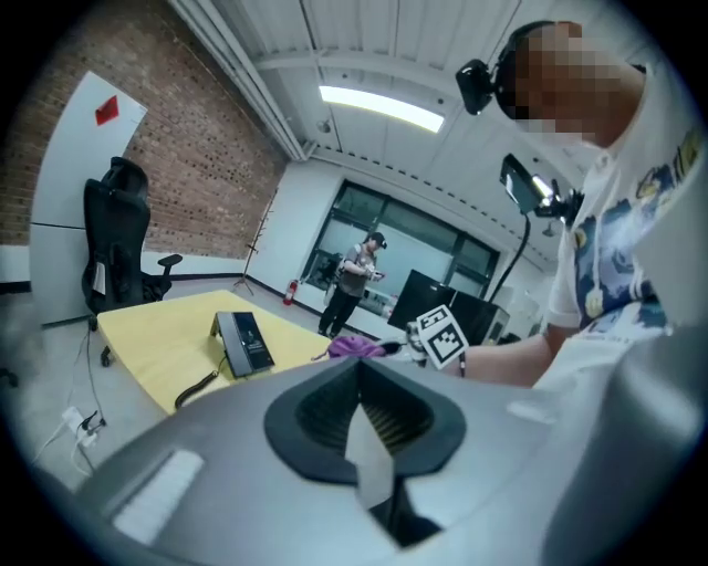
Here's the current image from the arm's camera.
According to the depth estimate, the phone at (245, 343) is 1.2 ft from the camera.
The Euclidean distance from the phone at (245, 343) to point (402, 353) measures 1.3 ft.
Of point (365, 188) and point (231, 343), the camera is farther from point (365, 188).
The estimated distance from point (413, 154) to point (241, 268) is 11.2 ft.
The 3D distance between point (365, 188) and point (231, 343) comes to 10.9 ft.
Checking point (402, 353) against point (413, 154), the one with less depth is point (402, 353).
